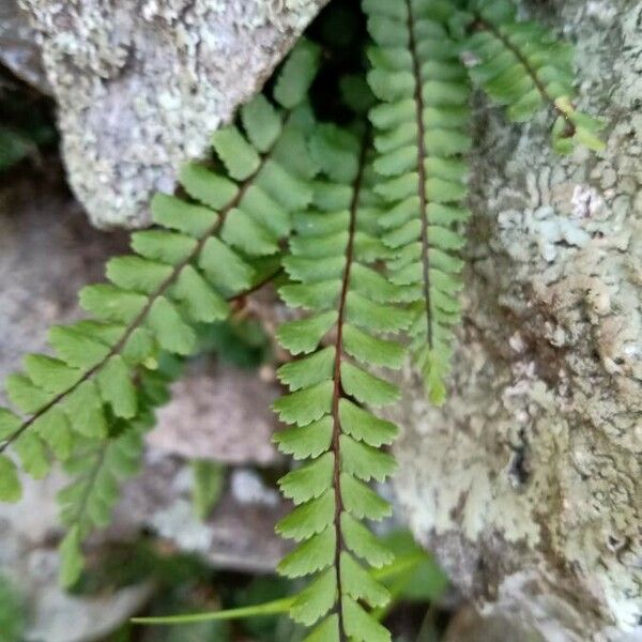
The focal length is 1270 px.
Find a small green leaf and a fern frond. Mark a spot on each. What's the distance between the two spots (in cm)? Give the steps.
Small green leaf: at (297, 74), depth ~ 23.1 cm
Fern frond: at (108, 467), depth ~ 25.4 cm
Gap in the image plane ~ 8.3 cm
Depth gap = 25.4 - 23.1 = 2.3 cm
Distance = sqrt(gap in the image plane**2 + depth gap**2) = sqrt(8.3**2 + 2.3**2) = 8.6 cm
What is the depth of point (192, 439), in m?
0.301
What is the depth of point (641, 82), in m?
0.210
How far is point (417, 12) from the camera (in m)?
0.230
